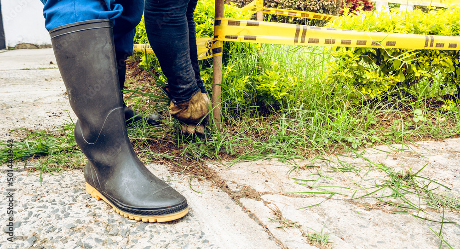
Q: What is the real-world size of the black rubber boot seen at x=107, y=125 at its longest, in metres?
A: 0.403 metres.
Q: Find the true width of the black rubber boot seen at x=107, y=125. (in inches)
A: 3.9 inches.
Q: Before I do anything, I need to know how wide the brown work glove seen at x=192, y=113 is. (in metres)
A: 0.117 metres.
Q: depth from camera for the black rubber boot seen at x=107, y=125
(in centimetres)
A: 65.2 centimetres.
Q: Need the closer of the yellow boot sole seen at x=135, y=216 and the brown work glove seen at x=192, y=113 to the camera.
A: The yellow boot sole.
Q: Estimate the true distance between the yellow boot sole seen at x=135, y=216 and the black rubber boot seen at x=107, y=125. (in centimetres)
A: 18.0 centimetres.
